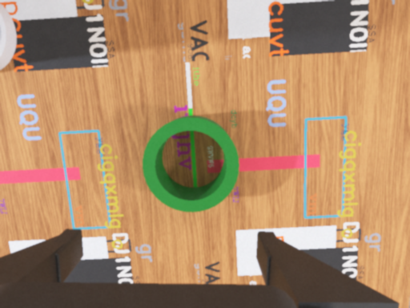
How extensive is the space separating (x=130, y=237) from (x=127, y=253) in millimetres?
23

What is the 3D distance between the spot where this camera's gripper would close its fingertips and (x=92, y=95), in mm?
247

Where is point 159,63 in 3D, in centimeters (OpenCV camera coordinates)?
(-5.3, -10.5, 32.4)

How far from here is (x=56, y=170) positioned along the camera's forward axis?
348 mm

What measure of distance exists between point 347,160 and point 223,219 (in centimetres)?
17.0

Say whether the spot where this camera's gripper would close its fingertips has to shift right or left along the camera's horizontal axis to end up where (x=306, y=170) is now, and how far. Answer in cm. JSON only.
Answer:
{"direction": "right", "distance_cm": 14.5}

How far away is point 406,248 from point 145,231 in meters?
0.339

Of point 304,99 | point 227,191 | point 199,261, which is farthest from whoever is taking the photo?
point 199,261

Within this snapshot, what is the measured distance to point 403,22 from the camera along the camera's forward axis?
31.4cm

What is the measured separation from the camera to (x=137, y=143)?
1.120 ft

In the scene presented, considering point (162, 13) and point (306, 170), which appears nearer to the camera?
point (162, 13)

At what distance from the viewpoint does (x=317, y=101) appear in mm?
330

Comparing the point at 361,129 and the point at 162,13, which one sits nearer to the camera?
the point at 162,13

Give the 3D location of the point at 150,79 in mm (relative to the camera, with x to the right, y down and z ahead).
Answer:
(-64, -87, 328)

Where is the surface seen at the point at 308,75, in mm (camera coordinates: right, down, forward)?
(120, -91, 325)

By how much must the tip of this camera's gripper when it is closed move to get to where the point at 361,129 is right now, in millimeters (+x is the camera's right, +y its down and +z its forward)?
(206, -77, 189)

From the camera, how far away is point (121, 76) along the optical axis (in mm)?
327

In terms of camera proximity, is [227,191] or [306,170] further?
[306,170]

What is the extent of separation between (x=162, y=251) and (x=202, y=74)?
0.230 meters

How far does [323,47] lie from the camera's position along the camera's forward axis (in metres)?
0.320

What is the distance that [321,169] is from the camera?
0.345 m

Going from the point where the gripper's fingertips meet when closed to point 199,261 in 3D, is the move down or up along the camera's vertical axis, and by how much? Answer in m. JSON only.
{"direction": "down", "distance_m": 0.095}

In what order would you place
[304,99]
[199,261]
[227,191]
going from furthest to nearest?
[199,261], [304,99], [227,191]

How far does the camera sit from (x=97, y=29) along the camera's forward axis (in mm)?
318

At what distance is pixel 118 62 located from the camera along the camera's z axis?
32.5cm

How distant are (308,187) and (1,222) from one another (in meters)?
0.396

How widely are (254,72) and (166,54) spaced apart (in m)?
0.103
